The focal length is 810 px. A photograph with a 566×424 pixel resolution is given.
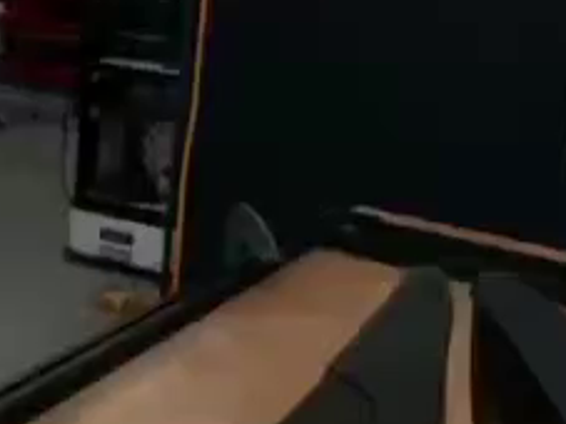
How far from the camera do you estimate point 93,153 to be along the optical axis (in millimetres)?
3344

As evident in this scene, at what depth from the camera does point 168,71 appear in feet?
9.598

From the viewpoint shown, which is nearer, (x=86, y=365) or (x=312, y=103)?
(x=86, y=365)

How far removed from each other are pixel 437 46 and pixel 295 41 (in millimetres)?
306

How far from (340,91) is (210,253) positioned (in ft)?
1.613

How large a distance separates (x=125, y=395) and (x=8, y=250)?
3.000 m

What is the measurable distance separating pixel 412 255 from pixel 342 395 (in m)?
0.779

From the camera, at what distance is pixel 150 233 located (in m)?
3.185

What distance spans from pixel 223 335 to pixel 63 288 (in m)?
2.564

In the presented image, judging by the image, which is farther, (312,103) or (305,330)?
(312,103)

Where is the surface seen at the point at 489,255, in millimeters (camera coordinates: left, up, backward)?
(-217, -45, -829)

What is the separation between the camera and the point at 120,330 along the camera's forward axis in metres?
0.605

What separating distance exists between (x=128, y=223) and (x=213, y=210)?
4.836ft

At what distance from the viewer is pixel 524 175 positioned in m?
1.483

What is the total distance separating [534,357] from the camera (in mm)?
74

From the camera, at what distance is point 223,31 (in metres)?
1.734

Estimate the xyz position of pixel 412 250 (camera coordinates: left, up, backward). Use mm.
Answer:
(-137, -40, -842)

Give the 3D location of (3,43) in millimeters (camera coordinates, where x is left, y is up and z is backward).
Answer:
(1601, 982, -4798)

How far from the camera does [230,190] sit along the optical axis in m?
1.802

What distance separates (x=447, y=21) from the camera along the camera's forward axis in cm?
149.4
